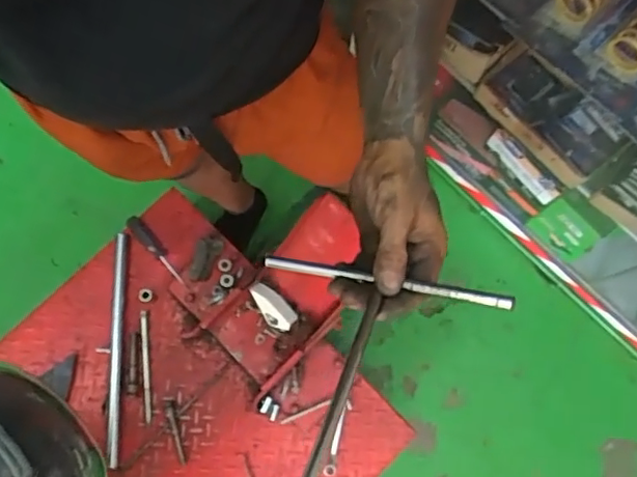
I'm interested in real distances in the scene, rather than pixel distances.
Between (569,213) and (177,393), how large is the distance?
0.821 metres

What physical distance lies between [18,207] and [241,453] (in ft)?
2.529

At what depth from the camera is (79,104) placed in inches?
16.51

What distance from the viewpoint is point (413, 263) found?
1.547 feet

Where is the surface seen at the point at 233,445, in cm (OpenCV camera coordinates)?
(-16.1, 39.3, 115.2)

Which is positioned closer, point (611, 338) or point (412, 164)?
point (412, 164)

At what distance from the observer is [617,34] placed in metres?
0.876

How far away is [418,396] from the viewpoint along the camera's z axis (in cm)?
132.8

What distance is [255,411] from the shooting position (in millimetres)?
1155

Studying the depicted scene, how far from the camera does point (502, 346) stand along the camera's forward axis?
1.353 metres

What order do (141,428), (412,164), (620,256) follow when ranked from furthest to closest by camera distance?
(620,256) → (141,428) → (412,164)

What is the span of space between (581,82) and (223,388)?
0.822m

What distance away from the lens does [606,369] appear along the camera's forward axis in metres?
1.337

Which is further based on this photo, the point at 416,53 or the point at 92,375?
the point at 92,375

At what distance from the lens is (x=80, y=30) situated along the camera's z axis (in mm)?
362

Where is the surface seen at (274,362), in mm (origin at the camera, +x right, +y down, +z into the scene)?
(-85, 240, 1176)

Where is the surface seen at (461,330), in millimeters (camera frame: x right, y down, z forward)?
(319, 205, 1357)

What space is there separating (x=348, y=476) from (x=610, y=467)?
61.0cm

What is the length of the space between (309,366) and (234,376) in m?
0.146

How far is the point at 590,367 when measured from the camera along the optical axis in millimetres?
1341

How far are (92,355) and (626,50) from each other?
104.8cm

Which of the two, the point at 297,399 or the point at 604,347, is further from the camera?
the point at 604,347

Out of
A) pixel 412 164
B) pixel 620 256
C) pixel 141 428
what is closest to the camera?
pixel 412 164
